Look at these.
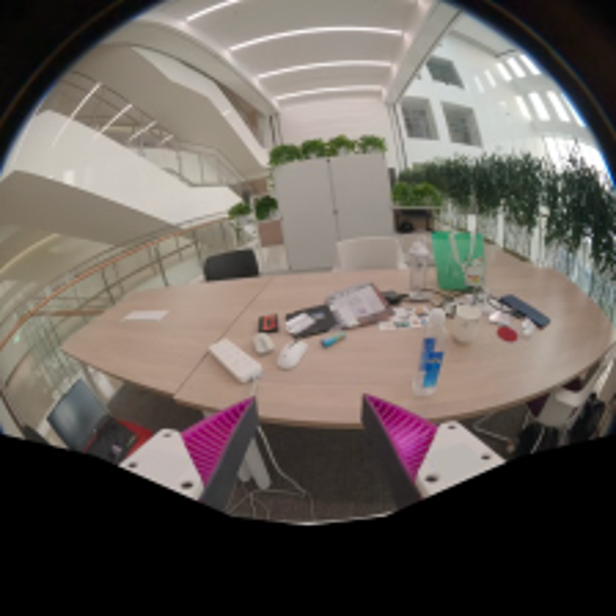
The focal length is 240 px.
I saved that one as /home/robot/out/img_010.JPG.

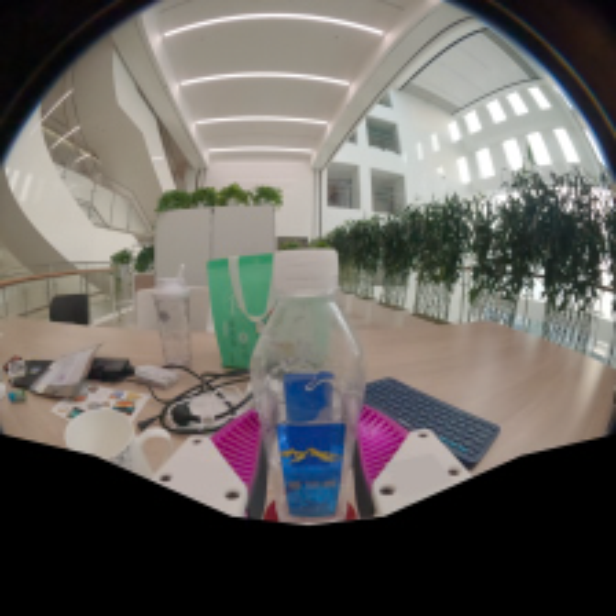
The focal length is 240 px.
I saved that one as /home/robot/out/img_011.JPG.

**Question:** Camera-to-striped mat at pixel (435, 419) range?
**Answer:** The distance between the lens and the striped mat at pixel (435, 419) is 0.301 m.

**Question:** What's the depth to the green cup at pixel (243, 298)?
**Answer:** From the lens, the green cup at pixel (243, 298) is about 0.506 m away.

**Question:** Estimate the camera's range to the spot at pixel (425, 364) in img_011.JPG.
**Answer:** Measured from the camera, the spot at pixel (425, 364) in img_011.JPG is 0.559 m away.

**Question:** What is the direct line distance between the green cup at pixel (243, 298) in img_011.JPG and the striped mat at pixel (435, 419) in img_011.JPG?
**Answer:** The distance of the green cup at pixel (243, 298) in img_011.JPG from the striped mat at pixel (435, 419) in img_011.JPG is about 0.438 m.

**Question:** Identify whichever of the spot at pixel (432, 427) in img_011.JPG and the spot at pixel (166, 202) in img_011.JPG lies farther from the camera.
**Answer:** Measured from the camera, the farther of the spot at pixel (432, 427) in img_011.JPG and the spot at pixel (166, 202) in img_011.JPG is the spot at pixel (166, 202) in img_011.JPG.

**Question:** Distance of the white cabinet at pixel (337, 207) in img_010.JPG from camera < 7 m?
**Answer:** yes

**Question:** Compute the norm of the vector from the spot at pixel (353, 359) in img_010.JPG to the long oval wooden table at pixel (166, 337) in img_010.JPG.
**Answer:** The direct distance between the spot at pixel (353, 359) in img_010.JPG and the long oval wooden table at pixel (166, 337) in img_010.JPG works out to 0.815 m.

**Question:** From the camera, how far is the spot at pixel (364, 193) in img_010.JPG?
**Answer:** Seen from the camera, the spot at pixel (364, 193) in img_010.JPG lies at a depth of 2.899 m.

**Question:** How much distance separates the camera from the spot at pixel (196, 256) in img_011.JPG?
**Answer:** The spot at pixel (196, 256) in img_011.JPG sits 2.595 m from the camera.

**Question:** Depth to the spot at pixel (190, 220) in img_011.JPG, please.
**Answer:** The estimated depth of the spot at pixel (190, 220) in img_011.JPG from the camera is 2.514 m.

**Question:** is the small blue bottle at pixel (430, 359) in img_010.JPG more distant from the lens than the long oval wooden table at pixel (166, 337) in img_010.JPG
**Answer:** no

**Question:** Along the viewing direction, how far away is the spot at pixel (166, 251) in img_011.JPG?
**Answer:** The camera is separated from the spot at pixel (166, 251) in img_011.JPG by 2.492 m.

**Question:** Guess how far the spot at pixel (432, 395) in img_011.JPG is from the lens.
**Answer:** The distance from the camera to the spot at pixel (432, 395) in img_011.JPG comes out to 0.397 m.

